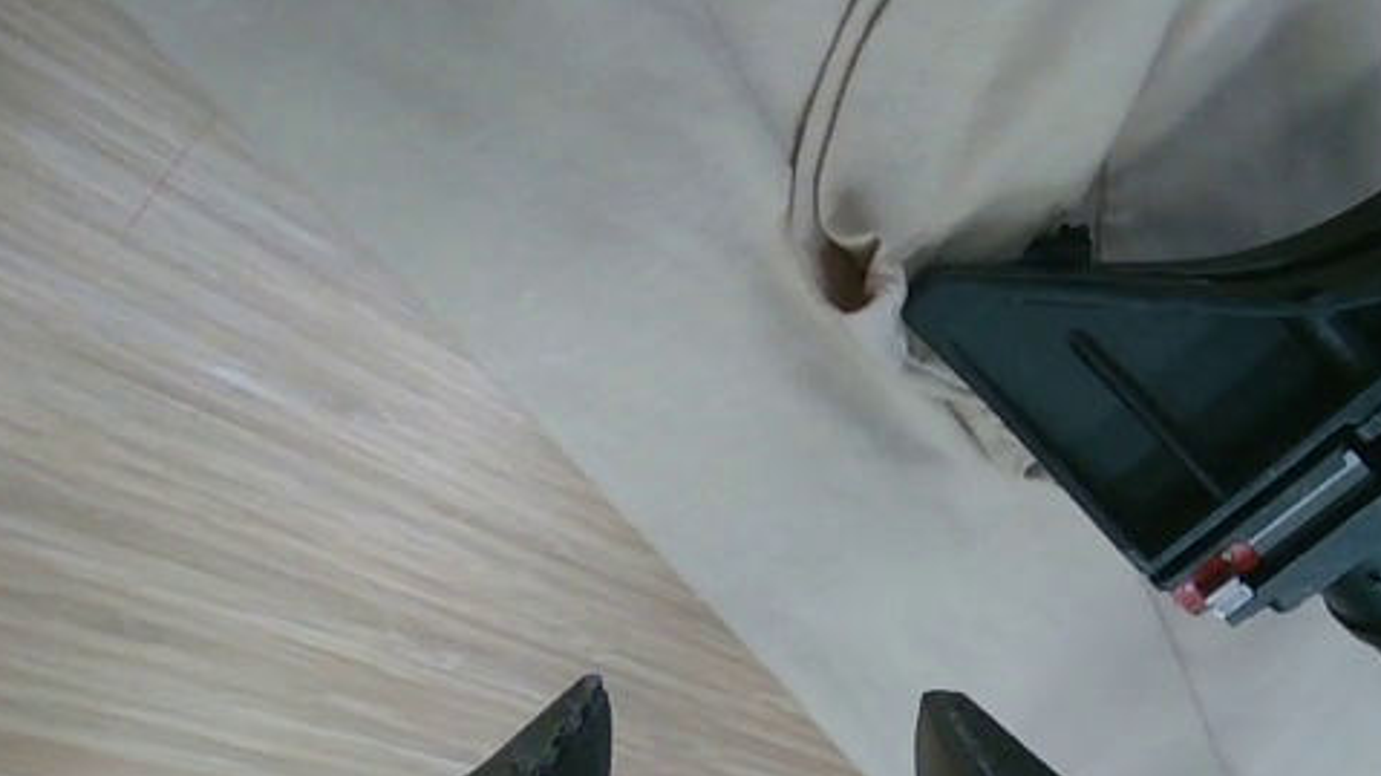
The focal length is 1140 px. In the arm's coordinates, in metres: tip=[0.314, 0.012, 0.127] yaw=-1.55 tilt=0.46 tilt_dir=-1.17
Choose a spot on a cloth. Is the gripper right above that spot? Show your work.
Cloth: at (661, 116)
Going straight down, the gripper lands at: (533, 305)
Offset right in the image ≈ 0.029 m
Offset up in the image ≈ 0.034 m
Image right, in the arm's axes = (cos(yaw), sin(yaw)) = (cos(-1.55), sin(-1.55)) = (0.021, -1.000)
Image up, in the arm's axes = (-sin(yaw), cos(yaw)) = (1.000, 0.021)
Move = offset right * image right + offset up * image up = 0.029 * (0.021, -1.000) + 0.034 * (1.000, 0.021) = (0.035, -0.028) m
New position = tip + move = (0.314, 0.012) + (0.035, -0.028) = (0.349, -0.016) m
Distance to move = sqrt(0.035^2 + (-0.028)^2) = 0.045 m
Lined up (within 0.02 m)? 0.045 >= 0.02, so no
